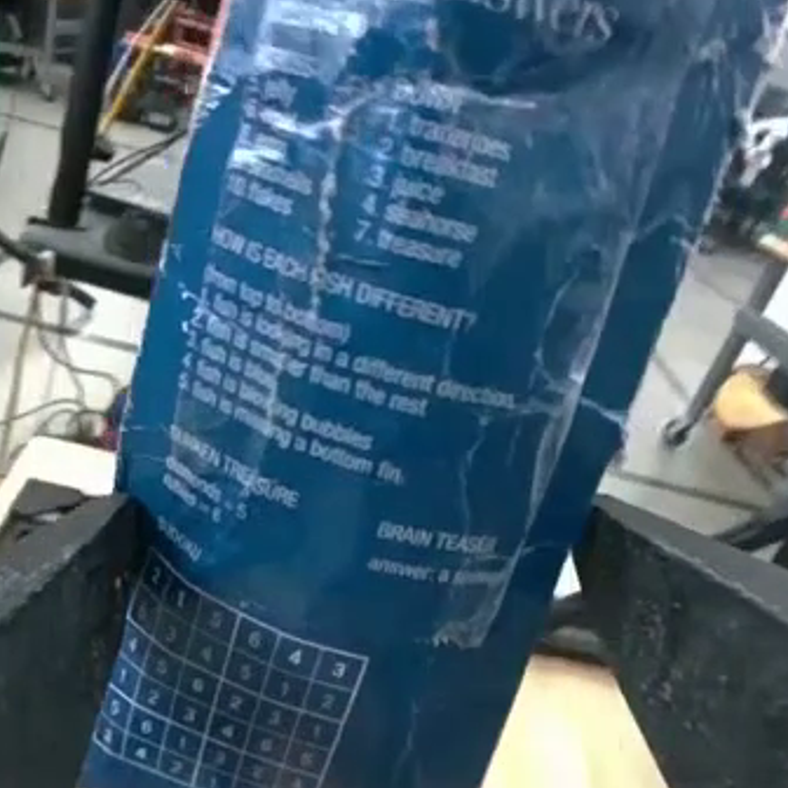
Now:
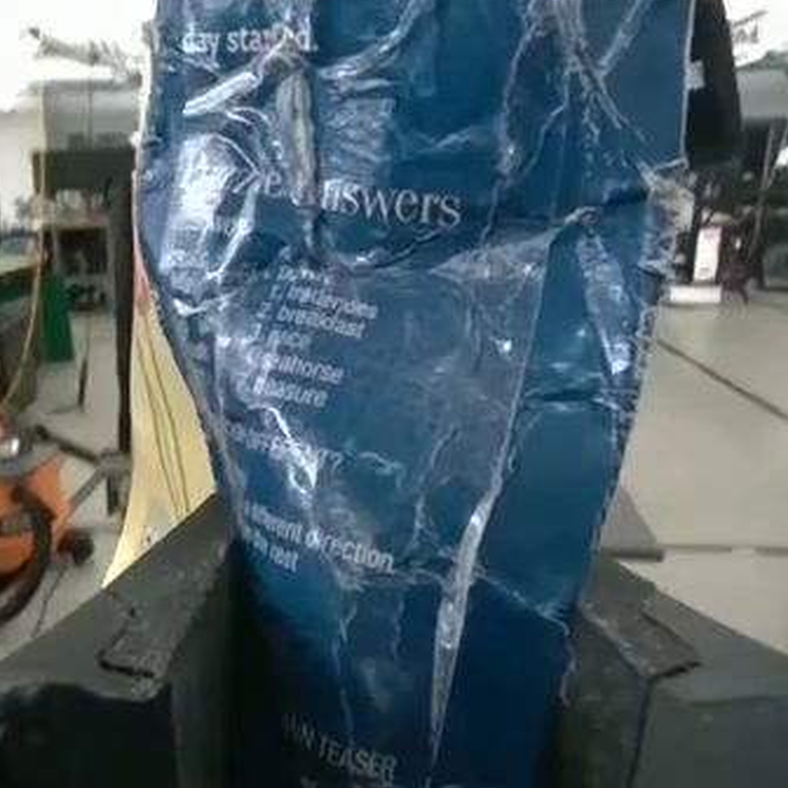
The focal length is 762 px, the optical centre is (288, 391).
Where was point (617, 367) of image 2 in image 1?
moved
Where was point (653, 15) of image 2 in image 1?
moved
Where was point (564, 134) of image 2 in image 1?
moved
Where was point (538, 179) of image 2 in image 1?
moved
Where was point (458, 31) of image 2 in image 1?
out of view
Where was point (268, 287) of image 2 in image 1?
moved
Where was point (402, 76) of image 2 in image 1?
out of view
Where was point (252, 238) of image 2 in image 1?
moved
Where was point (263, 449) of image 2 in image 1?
moved
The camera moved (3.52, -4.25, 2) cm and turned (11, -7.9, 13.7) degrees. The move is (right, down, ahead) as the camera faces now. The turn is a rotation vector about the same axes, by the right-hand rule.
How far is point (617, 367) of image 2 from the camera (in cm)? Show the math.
Match in image 1: it moved, so can't triangulate
Depth by eye: about 6.7 cm
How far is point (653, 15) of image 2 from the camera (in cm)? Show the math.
Match in image 1: it moved, so can't triangulate
Depth by eye: about 6.7 cm
